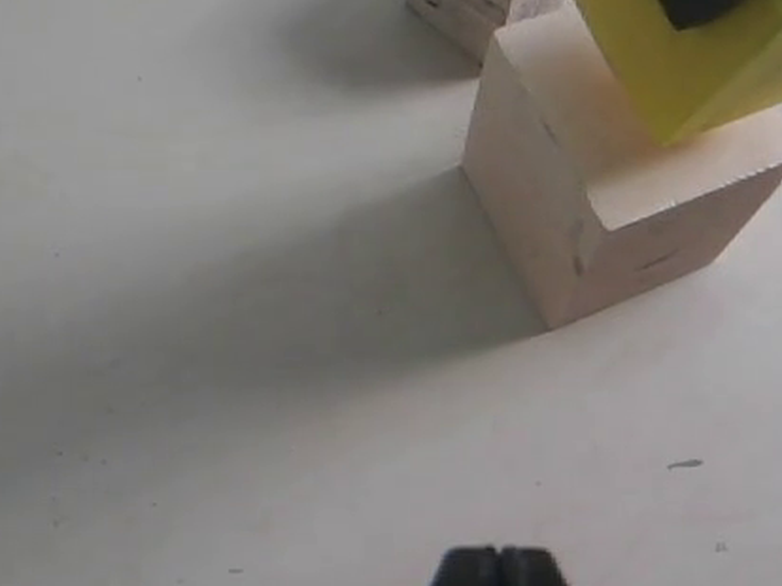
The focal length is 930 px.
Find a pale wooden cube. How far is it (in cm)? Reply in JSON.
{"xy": [603, 212], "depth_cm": 28.6}
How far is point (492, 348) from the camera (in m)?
0.350
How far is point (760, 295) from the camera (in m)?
0.378
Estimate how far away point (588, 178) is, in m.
0.289
